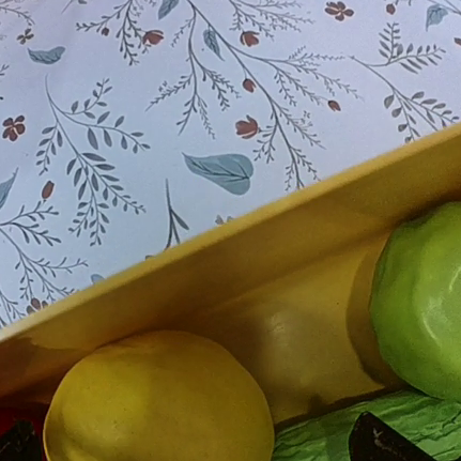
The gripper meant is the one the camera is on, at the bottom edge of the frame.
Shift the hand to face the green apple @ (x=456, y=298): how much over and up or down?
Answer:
Translate 3.0 in right and 1.5 in up.
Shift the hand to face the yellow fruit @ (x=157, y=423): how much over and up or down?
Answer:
Translate 0.4 in left and 0.5 in up.
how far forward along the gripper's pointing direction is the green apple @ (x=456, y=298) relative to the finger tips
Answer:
Close to 0.4 in.
